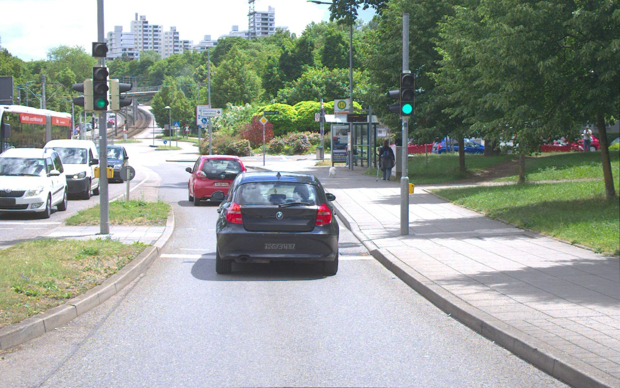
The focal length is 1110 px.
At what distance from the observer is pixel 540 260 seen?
1603cm

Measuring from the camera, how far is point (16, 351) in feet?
29.8

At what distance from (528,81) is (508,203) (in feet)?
15.4

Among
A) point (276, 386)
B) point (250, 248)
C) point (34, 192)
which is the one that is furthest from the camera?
point (34, 192)

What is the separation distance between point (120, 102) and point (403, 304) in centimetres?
1007

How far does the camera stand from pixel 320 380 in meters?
8.20

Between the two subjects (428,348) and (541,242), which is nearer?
(428,348)

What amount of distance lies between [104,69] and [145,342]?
37.5ft

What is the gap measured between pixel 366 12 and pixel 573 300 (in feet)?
134

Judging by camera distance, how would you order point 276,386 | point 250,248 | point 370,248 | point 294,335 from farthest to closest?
point 370,248, point 250,248, point 294,335, point 276,386

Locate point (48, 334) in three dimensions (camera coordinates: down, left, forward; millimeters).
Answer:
(1262, 2291, 9773)

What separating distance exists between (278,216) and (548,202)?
12.7 metres

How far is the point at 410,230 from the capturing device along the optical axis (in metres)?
22.3

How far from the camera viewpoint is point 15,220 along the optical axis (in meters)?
25.3

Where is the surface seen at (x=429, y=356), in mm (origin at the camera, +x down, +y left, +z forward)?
(1393, -1029, 9333)

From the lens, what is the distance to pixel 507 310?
11.2 metres

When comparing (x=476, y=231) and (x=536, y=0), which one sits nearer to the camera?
(x=476, y=231)

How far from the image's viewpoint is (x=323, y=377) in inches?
329

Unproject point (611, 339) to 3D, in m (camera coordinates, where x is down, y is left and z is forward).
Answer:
(1.23, -2.53, 9.22)

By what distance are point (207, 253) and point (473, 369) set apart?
10.3 meters

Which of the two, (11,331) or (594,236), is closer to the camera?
(11,331)

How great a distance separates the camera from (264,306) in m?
12.5

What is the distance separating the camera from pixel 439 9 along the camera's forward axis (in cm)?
4069
